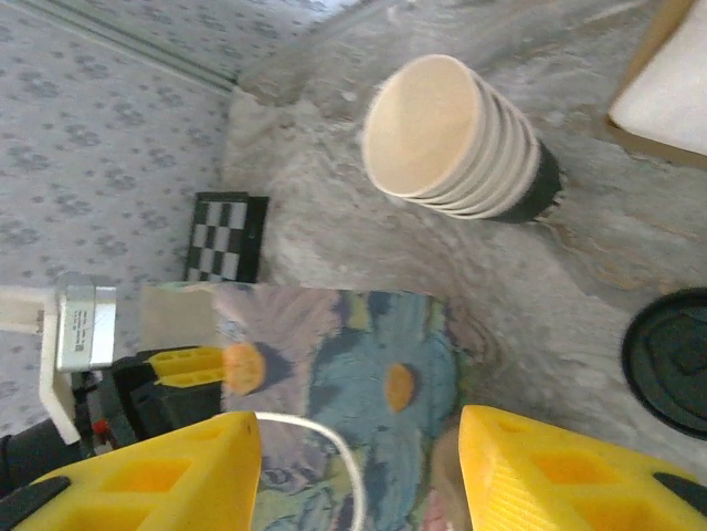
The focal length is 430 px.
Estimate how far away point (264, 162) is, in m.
0.717
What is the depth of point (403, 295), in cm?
35.6
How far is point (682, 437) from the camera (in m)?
0.298
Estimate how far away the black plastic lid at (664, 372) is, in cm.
25.8
